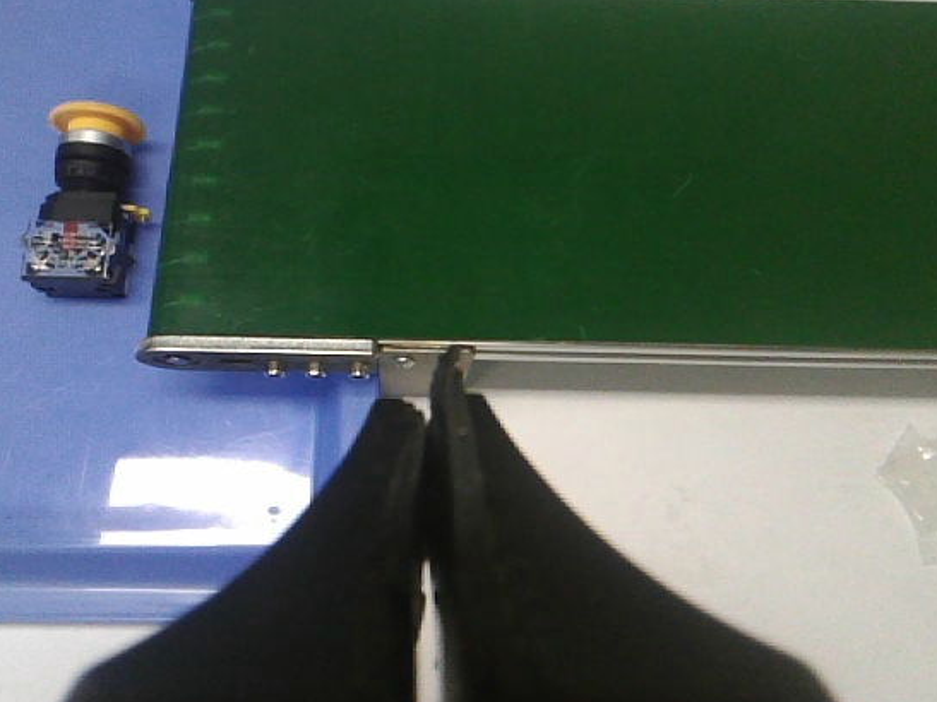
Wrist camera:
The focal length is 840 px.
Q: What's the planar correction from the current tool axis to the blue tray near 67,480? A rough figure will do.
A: 13 centimeters to the left; 11 centimeters down
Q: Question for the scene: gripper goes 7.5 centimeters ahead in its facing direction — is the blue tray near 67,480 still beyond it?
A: yes
